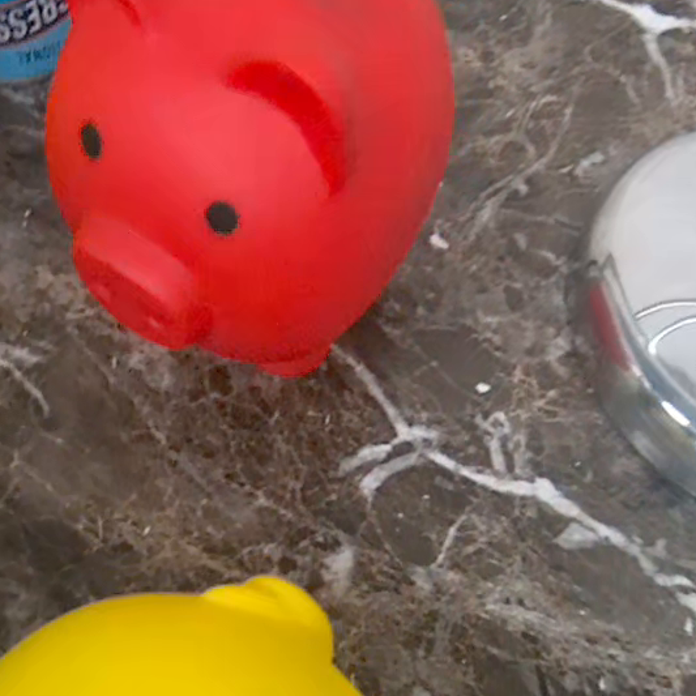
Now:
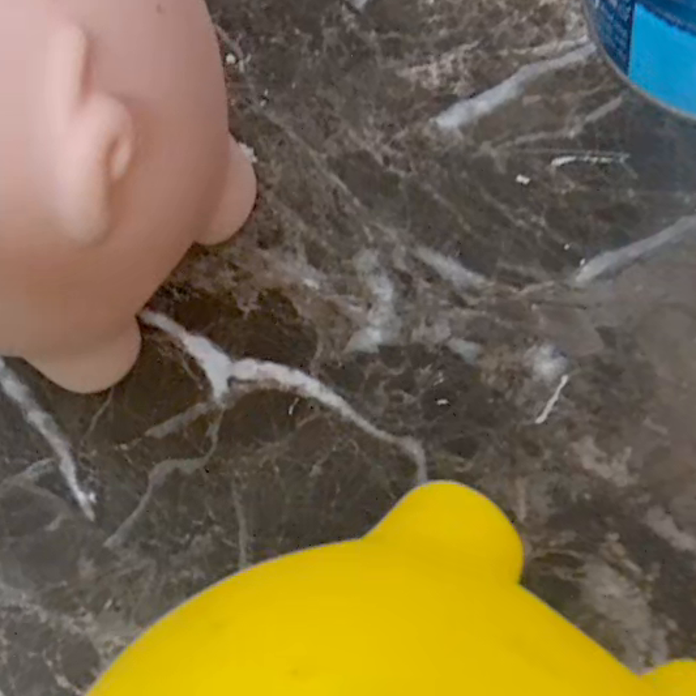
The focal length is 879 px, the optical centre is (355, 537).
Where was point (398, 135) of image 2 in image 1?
out of view
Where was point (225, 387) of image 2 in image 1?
out of view
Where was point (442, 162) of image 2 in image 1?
out of view
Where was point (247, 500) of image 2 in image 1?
out of view
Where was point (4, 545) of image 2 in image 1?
out of view
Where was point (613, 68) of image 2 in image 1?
out of view
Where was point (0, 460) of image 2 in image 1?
out of view
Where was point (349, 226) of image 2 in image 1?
out of view
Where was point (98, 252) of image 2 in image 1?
out of view
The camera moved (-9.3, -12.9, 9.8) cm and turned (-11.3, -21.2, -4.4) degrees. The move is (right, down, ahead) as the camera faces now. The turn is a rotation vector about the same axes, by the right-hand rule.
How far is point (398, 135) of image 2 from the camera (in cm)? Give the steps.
In image 1: out of view, so can't triangulate
Depth: about 22.4 cm
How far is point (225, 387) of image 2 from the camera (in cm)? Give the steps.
In image 1: out of view, so can't triangulate
Depth: about 22.1 cm
